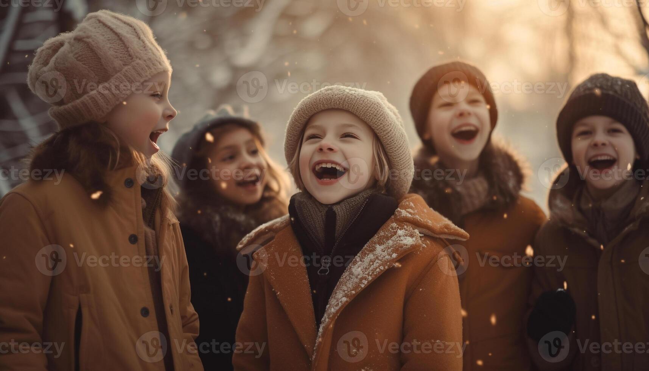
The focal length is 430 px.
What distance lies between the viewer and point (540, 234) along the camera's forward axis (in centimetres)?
268

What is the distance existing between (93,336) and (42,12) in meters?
3.48

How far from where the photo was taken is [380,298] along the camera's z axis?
182 cm

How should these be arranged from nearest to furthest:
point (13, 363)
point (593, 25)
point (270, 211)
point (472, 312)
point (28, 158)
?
point (13, 363), point (28, 158), point (472, 312), point (270, 211), point (593, 25)

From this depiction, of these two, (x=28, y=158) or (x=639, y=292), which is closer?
(x=28, y=158)

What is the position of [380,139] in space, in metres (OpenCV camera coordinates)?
(0.28, -0.23, 2.15)

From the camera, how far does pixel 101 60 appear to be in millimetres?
1932

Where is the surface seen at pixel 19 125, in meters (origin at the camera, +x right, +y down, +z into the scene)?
(-2.74, -0.54, 3.87)

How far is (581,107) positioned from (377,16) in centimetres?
496

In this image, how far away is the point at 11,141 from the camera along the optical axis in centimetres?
386

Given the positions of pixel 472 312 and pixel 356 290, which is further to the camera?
pixel 472 312

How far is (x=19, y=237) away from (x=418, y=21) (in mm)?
6347

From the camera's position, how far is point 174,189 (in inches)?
129

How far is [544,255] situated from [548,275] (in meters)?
0.12

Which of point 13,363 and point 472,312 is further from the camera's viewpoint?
point 472,312

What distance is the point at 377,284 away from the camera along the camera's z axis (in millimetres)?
1851

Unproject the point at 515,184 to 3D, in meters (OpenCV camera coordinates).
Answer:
(1.27, -0.01, 2.86)

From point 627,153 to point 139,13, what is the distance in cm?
487

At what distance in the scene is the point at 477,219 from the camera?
2.83 meters

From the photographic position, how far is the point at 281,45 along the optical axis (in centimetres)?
658

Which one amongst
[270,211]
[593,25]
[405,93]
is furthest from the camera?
[405,93]

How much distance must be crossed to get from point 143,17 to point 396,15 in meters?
3.77

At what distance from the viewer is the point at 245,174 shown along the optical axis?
10.5 feet
